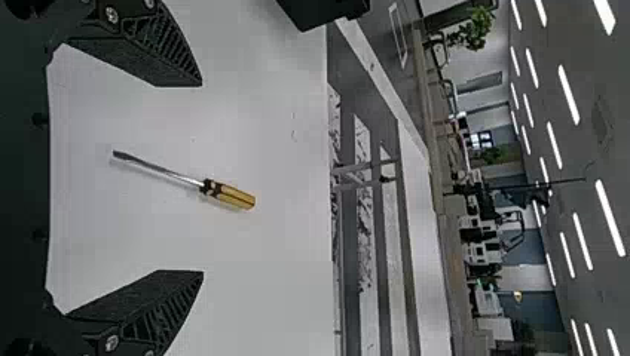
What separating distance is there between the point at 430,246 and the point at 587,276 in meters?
8.119

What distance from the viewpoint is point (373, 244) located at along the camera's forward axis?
2.993 metres

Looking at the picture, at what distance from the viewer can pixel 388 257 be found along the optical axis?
129.54 inches

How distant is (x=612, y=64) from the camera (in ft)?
13.781

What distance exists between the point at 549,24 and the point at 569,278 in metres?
6.873

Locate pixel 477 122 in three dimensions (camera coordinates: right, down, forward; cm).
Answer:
(625.6, -215.9, 1275.6)

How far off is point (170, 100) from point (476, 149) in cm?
1385.7

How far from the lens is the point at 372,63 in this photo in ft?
13.720

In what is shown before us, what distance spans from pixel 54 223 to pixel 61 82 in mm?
116

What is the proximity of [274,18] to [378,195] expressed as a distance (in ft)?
9.532

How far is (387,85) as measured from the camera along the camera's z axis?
4685mm

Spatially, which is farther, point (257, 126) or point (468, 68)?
point (468, 68)

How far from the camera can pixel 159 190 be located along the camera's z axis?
32.4 cm

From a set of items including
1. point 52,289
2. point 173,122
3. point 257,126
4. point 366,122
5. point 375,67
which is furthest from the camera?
point 375,67

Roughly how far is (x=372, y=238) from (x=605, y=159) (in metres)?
4.521

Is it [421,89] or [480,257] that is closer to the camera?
[421,89]

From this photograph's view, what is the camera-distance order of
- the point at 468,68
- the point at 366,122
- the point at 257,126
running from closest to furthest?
the point at 257,126 → the point at 366,122 → the point at 468,68

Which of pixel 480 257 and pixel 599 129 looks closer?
pixel 599 129

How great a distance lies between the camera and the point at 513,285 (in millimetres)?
11849

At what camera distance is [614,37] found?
159.29 inches

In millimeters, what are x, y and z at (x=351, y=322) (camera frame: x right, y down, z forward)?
(227, 1058, 2325)

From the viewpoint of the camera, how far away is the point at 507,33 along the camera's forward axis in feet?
31.175

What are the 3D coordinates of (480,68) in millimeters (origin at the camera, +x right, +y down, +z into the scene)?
(5560, -3738, 11107)
